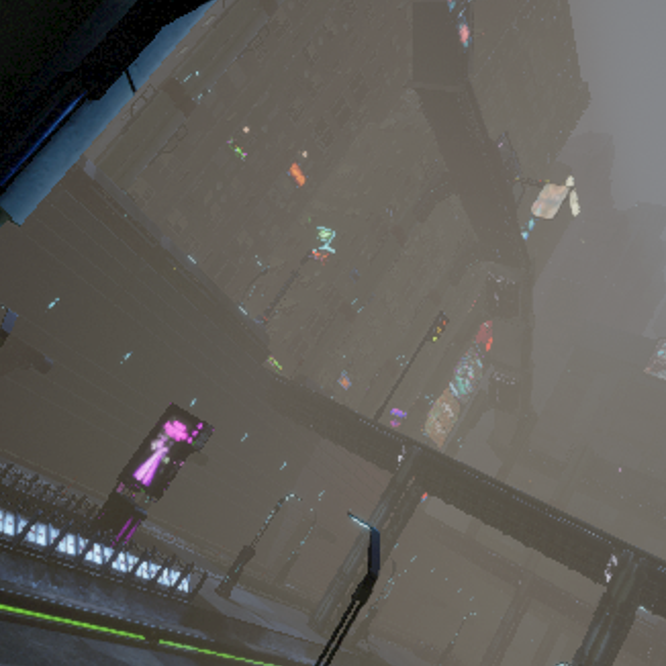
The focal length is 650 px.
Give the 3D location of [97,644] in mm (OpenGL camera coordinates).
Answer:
(-6899, -9235, -19870)

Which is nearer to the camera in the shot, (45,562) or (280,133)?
(45,562)

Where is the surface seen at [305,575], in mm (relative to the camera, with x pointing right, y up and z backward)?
(-2258, -21621, -58408)

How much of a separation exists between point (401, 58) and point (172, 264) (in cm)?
3764

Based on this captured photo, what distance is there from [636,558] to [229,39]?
38796mm

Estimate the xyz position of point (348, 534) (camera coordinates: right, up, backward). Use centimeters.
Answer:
(164, -1895, -6132)

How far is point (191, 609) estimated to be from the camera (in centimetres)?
2601

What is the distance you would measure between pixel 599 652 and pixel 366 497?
33203 millimetres

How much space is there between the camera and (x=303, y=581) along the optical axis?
192 ft

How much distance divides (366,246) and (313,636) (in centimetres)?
4022

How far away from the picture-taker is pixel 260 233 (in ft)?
182

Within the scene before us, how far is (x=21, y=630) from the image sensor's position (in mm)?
17815

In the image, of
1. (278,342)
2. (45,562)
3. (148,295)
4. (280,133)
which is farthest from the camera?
(278,342)

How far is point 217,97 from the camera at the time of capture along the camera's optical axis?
1996 inches

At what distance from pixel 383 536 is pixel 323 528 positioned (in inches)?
549

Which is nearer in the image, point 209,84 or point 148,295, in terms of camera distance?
point 148,295

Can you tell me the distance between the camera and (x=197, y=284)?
4076 centimetres

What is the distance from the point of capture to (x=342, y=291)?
65.3m

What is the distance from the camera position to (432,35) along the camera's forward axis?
1990 inches

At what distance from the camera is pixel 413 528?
233ft

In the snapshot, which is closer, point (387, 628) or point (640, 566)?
point (640, 566)

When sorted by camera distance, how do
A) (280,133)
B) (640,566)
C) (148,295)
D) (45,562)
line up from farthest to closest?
(280,133)
(148,295)
(640,566)
(45,562)

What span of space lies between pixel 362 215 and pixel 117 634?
169 feet
